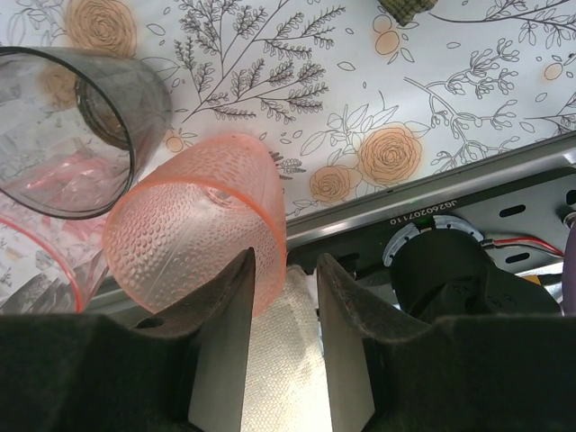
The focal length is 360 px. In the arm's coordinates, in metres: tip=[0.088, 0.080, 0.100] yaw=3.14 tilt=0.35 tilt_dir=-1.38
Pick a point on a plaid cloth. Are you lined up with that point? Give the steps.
Plaid cloth: at (400, 13)
Spot straight below the gripper: (298, 171)
Offset right in the picture ≈ 0.048 m
Offset up in the picture ≈ 0.090 m
Picture right, in the arm's axes = (cos(yaw), sin(yaw)) = (cos(3.14), sin(3.14)) = (-1.000, 0.002)
Picture up, in the arm's axes = (-sin(yaw), cos(yaw)) = (-0.002, -1.000)
Move = offset right × picture right + offset up × picture up = 0.048 × (-1.000, 0.002) + 0.090 × (-0.002, -1.000) = (-0.048, -0.090) m
Goal = tip + move = (0.088, 0.080) + (-0.048, -0.090) = (0.040, -0.010) m
Distance to move = √((-0.048)² + (-0.090)²) = 0.102 m
Lined up (within 0.02 m)? 0.102 ≥ 0.02, so no
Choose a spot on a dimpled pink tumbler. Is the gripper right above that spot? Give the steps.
Dimpled pink tumbler: at (211, 204)
Spot straight below the gripper: (298, 171)
Offset right in the picture ≈ -0.053 m
Offset up in the picture ≈ -0.014 m
Picture right, in the arm's axes = (cos(yaw), sin(yaw)) = (cos(3.14), sin(3.14)) = (-1.000, 0.002)
Picture up, in the arm's axes = (-sin(yaw), cos(yaw)) = (-0.002, -1.000)
Move = offset right × picture right + offset up × picture up = -0.053 × (-1.000, 0.002) + (-0.014) × (-0.002, -1.000) = (0.053, 0.014) m
Goal = tip + move = (0.088, 0.080) + (0.053, 0.014) = (0.141, 0.094) m
Distance to move = √(0.053² + 0.014²) = 0.055 m
Lined up (within 0.02 m)? 0.055 ≥ 0.02, so no
